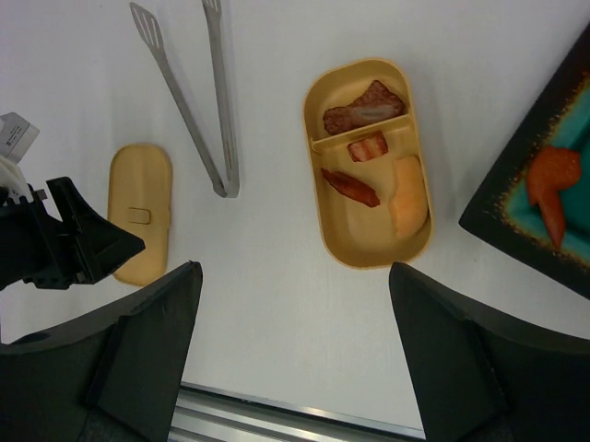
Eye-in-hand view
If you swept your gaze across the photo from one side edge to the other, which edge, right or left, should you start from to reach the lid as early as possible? left
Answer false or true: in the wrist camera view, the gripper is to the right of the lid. true
